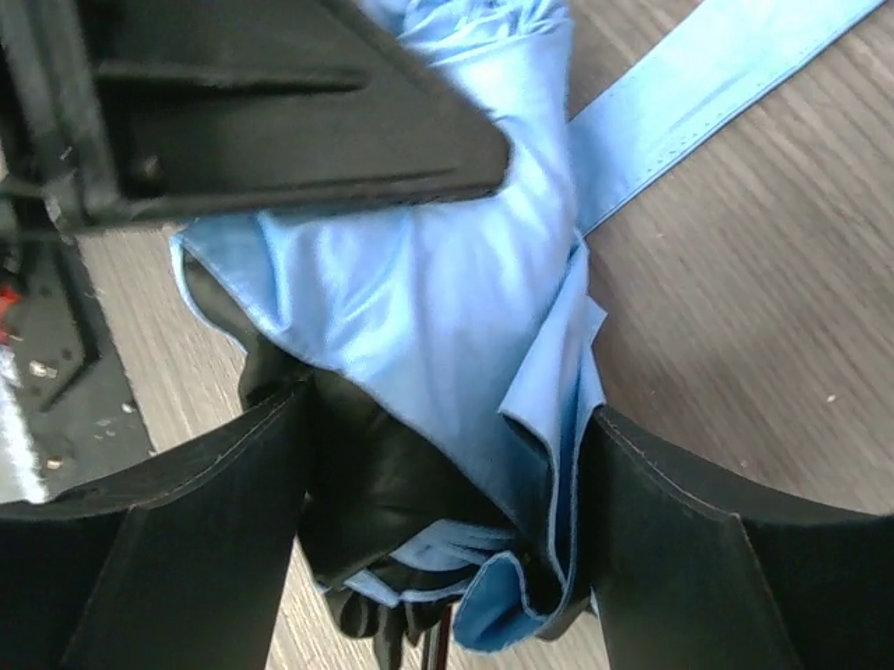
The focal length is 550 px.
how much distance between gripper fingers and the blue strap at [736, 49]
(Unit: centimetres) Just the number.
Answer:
12.0
